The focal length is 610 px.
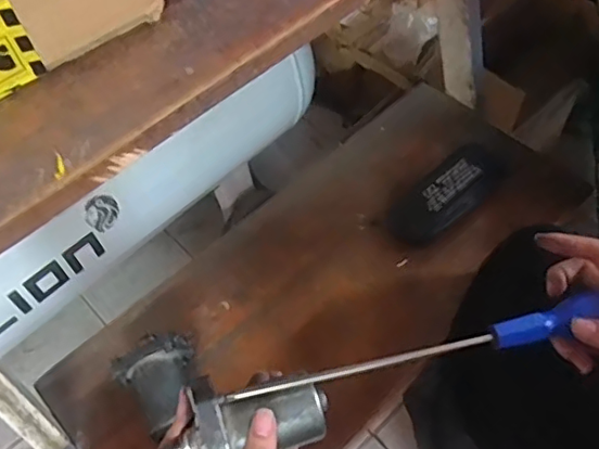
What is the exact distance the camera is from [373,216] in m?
0.722

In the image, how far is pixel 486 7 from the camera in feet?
3.749

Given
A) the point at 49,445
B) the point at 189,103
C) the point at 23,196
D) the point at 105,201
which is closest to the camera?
the point at 23,196

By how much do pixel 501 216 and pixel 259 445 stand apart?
41.6 cm

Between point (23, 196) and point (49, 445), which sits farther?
point (49, 445)

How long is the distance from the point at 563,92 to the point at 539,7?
0.579 ft

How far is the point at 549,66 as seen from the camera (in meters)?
1.141

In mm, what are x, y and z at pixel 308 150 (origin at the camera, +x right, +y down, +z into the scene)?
(20, -158, 1302)

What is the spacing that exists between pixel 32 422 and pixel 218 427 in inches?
9.22

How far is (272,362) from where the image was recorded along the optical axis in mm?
629

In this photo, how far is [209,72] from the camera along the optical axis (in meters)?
0.335

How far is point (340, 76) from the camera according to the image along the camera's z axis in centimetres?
123.8

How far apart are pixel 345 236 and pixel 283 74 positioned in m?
0.340

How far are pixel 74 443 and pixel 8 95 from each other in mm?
397

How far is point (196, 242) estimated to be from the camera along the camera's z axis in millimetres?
1181

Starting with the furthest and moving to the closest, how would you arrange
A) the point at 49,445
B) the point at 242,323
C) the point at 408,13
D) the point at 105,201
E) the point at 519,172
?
the point at 408,13
the point at 105,201
the point at 519,172
the point at 242,323
the point at 49,445

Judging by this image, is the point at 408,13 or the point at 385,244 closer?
the point at 385,244

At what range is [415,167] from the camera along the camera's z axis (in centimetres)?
74.3

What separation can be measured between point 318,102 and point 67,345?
68.8 centimetres

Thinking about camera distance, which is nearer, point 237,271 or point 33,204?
point 33,204

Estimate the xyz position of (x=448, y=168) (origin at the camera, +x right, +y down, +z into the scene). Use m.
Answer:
(0.177, -0.066, 0.725)

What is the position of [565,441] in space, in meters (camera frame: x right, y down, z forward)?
(0.236, 0.193, 0.541)

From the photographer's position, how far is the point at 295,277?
68.6 centimetres
